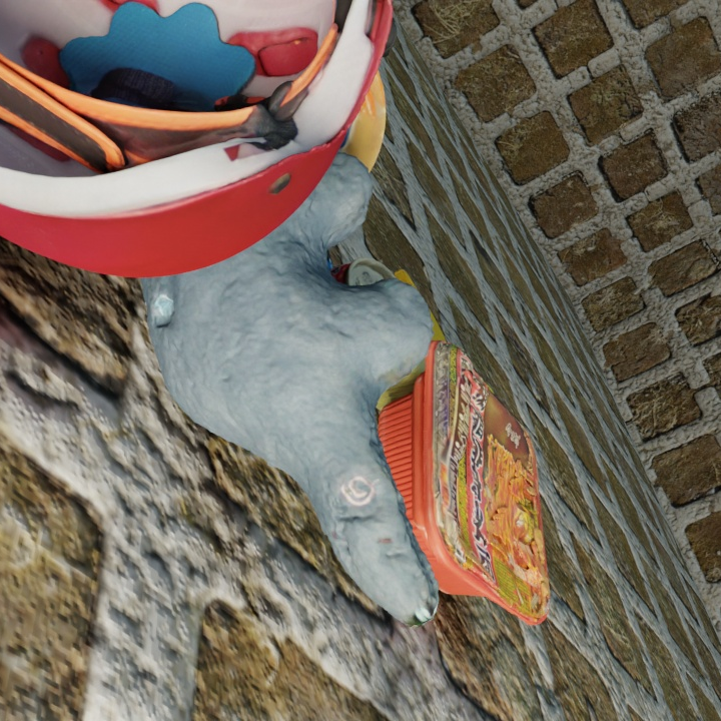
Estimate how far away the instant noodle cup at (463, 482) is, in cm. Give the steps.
Endpoints: (433, 340), (538, 624)
Actual size ≈ 21.8 cm
Size in pixels = sqrt((538 - 433)^2 + (624 - 340)^2) = 303 px
Focal length ≈ 920 px
Distance from the camera = focal length * actual size / size in pixels = 920 * 21.8 / 303 = 66.2 cm
